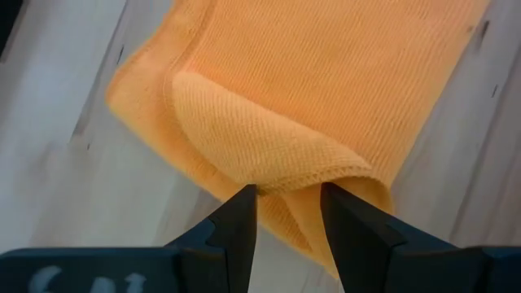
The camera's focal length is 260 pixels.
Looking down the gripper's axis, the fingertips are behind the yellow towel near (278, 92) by 0.050 m.
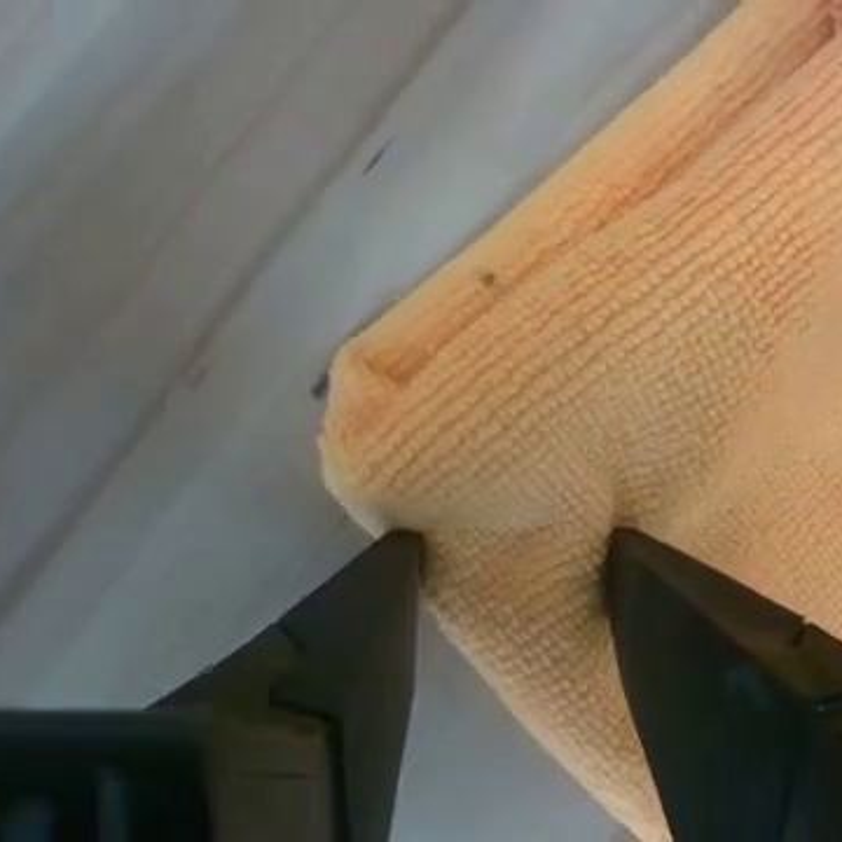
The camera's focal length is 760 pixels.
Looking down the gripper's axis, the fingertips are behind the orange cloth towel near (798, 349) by 0.013 m.
